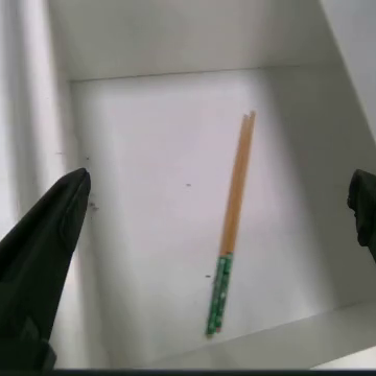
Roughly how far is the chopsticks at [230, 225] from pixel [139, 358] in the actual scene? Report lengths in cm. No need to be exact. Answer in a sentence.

In the real scene, the chopsticks at [230, 225] and pixel [139, 358] are separated by 14 centimeters, point to point.

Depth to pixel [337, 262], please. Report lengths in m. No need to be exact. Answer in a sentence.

From the viewpoint of this photo, pixel [337, 262] is 0.33 meters away.

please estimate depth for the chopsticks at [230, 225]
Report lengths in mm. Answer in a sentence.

The chopsticks at [230, 225] sits 320 millimeters from the camera.

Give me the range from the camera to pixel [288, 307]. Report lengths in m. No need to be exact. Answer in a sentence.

The camera is separated from pixel [288, 307] by 0.31 meters.

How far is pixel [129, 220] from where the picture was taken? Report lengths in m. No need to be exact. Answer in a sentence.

Looking through the camera, pixel [129, 220] is about 0.32 meters away.

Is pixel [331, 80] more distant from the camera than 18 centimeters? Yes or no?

yes

